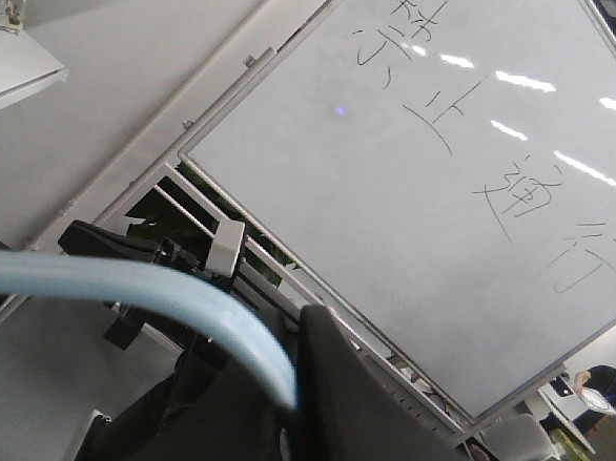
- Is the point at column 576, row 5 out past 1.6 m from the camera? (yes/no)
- No.
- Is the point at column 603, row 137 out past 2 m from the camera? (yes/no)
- No.
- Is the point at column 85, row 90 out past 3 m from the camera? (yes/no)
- No.
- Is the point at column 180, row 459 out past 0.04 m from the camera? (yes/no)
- Yes.
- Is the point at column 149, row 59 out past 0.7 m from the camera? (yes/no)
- Yes.
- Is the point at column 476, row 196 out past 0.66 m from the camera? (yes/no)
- Yes.
